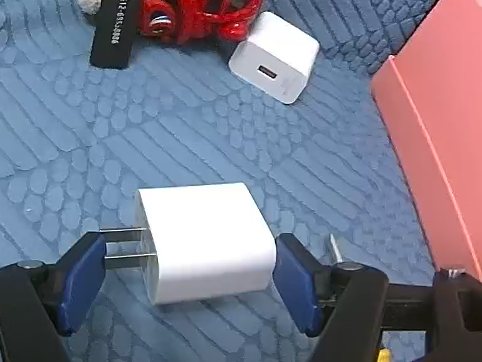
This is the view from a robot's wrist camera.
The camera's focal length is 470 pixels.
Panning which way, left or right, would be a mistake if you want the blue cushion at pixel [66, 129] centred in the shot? Right
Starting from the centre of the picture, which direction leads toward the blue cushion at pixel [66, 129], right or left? Left
